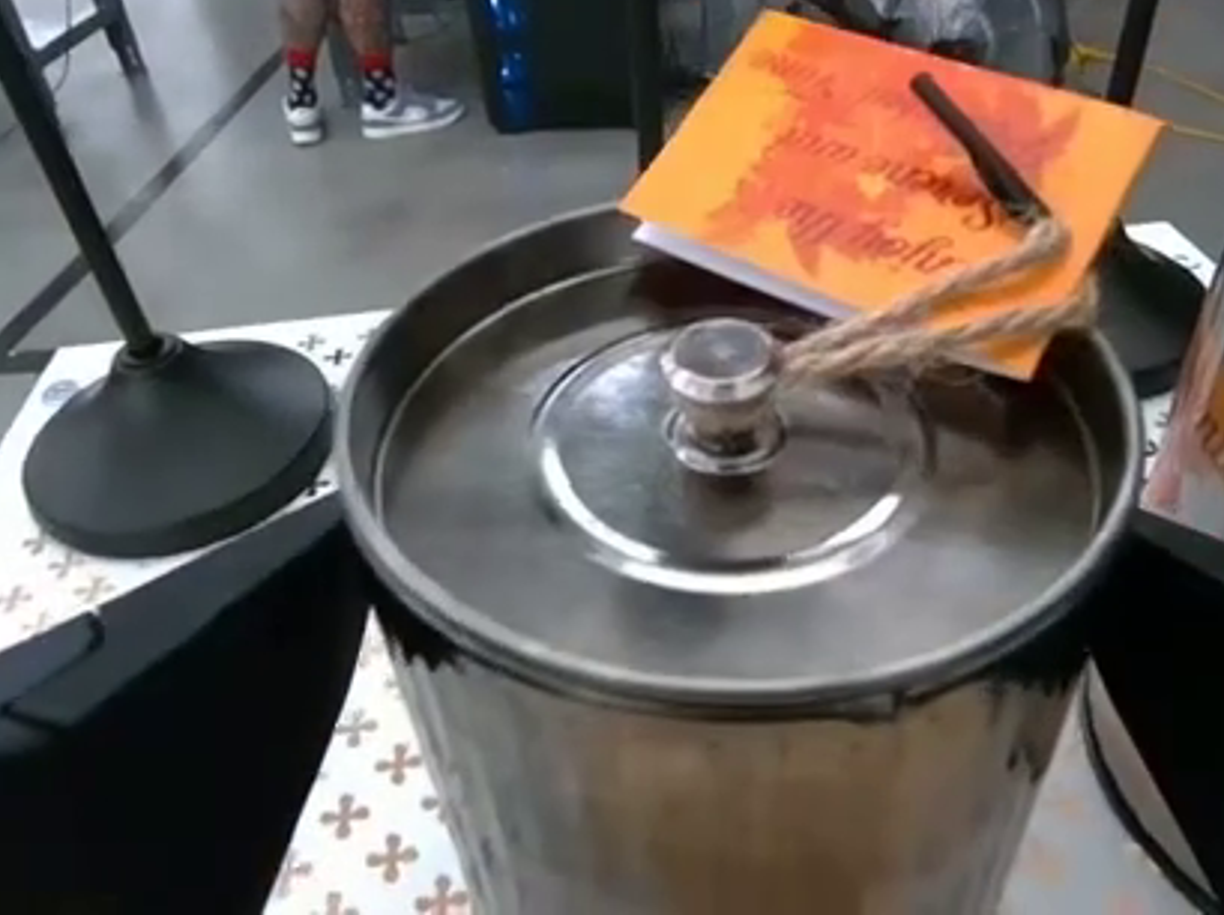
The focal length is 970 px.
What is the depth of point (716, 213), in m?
0.119
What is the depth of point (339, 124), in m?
2.855
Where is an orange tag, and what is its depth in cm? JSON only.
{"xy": [809, 192], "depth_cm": 11.7}
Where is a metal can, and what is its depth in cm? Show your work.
Pixel: (737, 572)
Opposite edges: (348, 509), (1069, 697)
Apparent size = √((1069 − 348)² + (697 − 509)²) = 745 px
Physical size ≈ 6.5 cm
Depth = focal length × physical size ÷ apparent size = 970 × 6.5 ÷ 745 = 8.5 cm
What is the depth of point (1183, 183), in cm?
230.5
